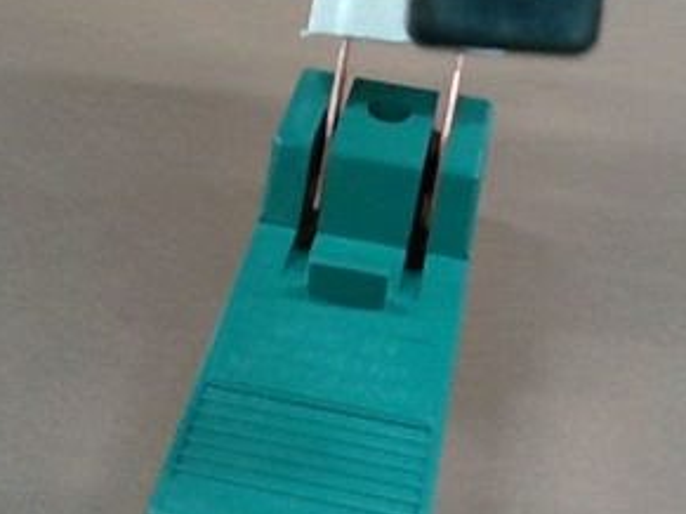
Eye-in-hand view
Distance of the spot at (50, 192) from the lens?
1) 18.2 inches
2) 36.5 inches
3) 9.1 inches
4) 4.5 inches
3
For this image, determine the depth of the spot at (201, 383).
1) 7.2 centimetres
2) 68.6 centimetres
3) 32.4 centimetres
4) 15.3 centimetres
4
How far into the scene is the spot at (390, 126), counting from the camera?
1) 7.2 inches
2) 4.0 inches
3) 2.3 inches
1
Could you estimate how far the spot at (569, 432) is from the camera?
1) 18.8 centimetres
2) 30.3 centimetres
1
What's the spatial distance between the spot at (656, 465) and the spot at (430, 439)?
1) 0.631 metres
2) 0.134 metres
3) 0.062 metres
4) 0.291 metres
3
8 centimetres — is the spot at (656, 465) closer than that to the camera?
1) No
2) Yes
1
